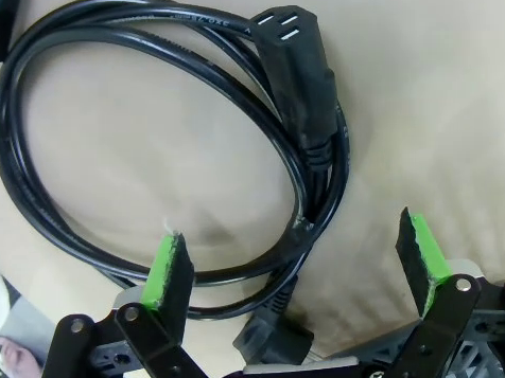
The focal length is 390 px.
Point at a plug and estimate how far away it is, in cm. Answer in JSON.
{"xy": [286, 37], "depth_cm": 10.5}
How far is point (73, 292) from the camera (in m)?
0.198
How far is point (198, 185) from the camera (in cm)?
16.4
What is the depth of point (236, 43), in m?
0.135
